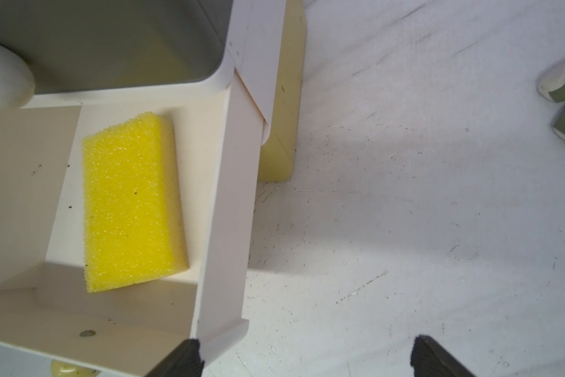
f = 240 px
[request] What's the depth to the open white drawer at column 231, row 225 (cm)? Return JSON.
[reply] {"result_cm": 14.6}
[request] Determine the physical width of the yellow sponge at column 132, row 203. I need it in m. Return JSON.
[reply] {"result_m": 0.074}
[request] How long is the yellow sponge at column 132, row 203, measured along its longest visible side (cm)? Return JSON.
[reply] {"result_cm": 11.6}
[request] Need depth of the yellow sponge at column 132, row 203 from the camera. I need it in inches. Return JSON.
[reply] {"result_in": 6.9}
